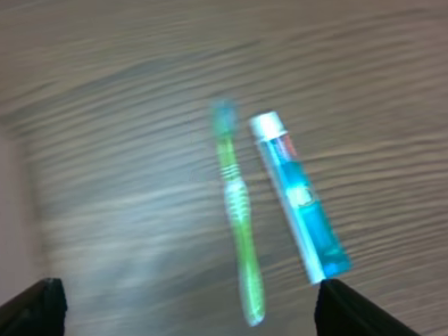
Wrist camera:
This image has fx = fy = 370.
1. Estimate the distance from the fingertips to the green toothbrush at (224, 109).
258 millimetres.
